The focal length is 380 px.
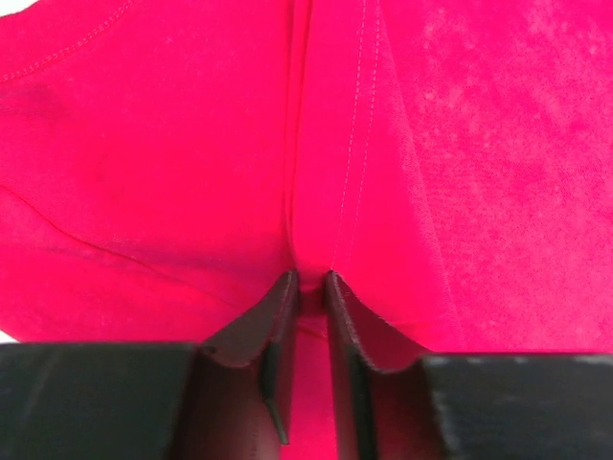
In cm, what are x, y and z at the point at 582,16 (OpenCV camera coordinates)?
(10.6, -8.6, 14.7)

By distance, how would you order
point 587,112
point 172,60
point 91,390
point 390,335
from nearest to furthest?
point 91,390 < point 390,335 < point 172,60 < point 587,112

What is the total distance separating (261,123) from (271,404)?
10.2 centimetres

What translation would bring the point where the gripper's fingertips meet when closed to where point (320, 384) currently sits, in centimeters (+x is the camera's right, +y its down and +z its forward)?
(0.4, 4.5, 0.9)

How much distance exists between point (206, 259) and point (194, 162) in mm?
37

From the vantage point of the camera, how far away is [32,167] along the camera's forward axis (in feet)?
0.440

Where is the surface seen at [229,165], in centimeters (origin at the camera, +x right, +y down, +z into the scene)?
(-3.2, -2.6, 14.0)

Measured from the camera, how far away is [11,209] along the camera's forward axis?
13.7 cm

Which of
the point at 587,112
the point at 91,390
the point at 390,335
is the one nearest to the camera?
the point at 91,390

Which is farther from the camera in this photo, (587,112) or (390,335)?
(587,112)

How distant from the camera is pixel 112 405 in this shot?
0.030 meters

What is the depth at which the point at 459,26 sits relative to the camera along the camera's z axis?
0.143 metres

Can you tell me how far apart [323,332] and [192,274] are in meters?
0.057

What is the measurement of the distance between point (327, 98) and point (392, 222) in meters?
0.054

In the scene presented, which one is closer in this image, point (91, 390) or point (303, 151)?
point (91, 390)

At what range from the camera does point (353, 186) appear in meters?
0.144

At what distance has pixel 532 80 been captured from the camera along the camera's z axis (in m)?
0.149

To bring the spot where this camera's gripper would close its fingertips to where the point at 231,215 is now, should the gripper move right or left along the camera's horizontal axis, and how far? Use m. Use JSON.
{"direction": "left", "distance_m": 0.030}

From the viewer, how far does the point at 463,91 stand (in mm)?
147

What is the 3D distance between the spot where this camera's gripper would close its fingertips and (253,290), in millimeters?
23

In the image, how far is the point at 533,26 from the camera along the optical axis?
146mm

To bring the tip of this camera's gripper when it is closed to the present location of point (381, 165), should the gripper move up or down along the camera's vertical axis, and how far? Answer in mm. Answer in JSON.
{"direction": "up", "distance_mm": 45}

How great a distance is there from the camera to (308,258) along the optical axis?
145mm

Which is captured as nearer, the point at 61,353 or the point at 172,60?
the point at 61,353

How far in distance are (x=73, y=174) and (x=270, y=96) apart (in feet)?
0.254

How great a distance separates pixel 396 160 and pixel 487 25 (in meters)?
0.063

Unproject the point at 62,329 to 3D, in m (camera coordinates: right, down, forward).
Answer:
(-0.098, 0.036, 0.145)
